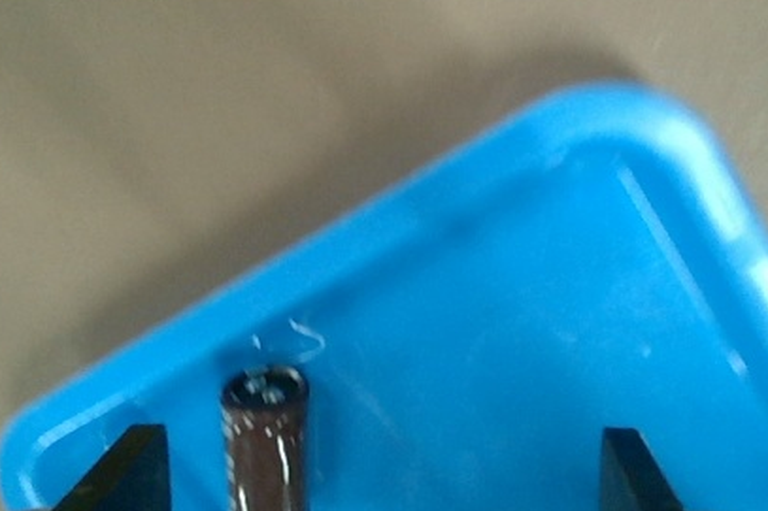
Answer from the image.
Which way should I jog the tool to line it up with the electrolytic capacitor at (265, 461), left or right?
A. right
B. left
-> B
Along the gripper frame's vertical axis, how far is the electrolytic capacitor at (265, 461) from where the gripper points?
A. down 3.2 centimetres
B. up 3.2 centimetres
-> A
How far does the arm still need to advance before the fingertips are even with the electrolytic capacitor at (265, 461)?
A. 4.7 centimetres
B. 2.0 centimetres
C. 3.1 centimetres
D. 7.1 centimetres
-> D
